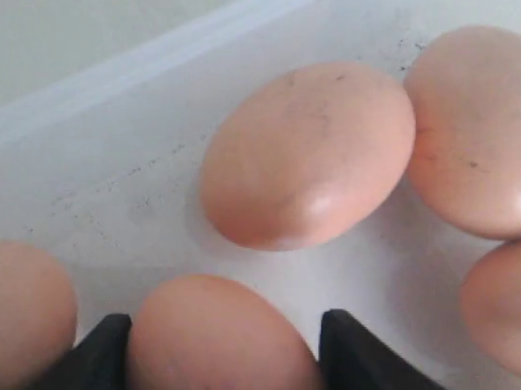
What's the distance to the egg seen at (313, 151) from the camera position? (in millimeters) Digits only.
104
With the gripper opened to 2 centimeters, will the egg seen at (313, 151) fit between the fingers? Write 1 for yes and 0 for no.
0
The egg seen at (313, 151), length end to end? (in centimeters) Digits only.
5.6
